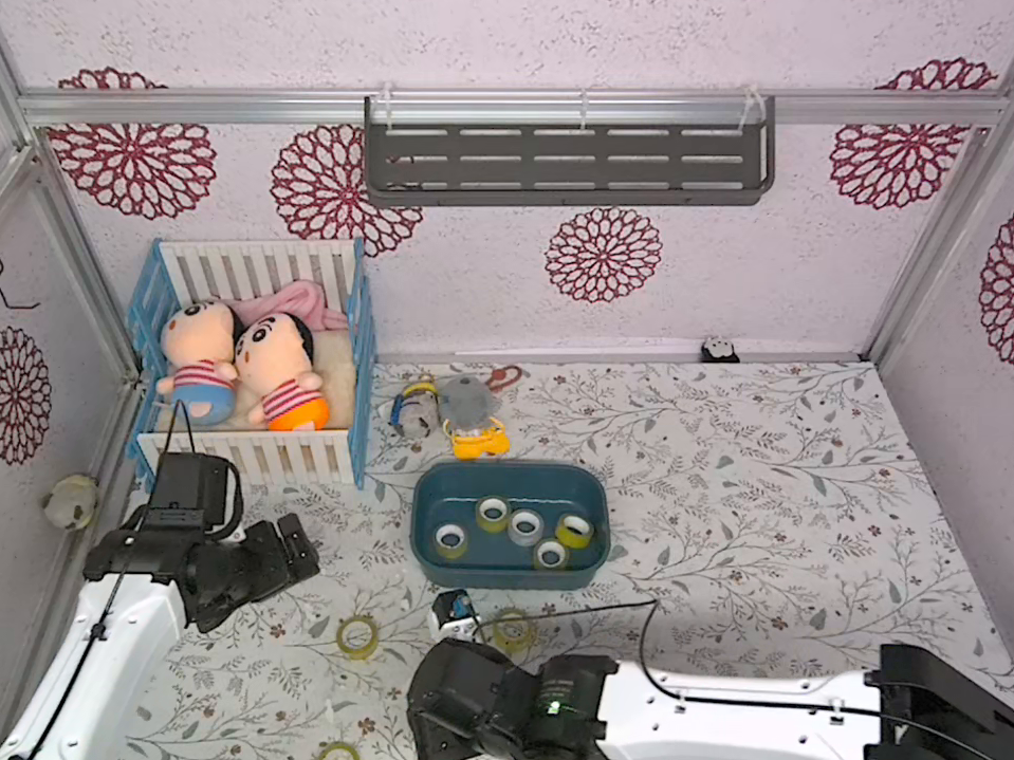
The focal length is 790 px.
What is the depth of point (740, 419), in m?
1.168
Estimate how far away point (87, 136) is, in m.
0.990
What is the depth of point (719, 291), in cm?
120.0
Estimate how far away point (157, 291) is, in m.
1.107
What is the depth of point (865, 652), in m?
0.936
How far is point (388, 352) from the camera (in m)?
1.287
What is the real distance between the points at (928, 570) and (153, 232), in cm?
113.0
